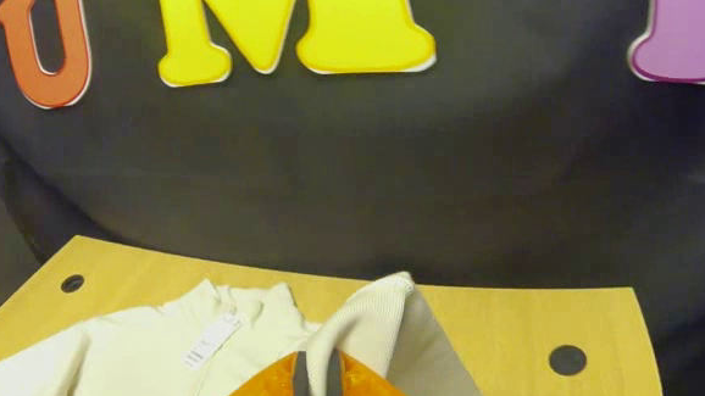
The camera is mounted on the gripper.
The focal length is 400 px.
How distant is the point at (620, 169) from the point at (226, 323)? (in mm) Tell me briefly. Answer: Just about 584 millimetres.
What's farther from the viewpoint: the point at (55, 280) or the point at (226, 323)? Answer in a sentence. Answer: It would be the point at (55, 280).
Which of the two, the point at (172, 63) or the point at (650, 134), is further from the camera? Tell me briefly. Answer: The point at (172, 63), I'd say.
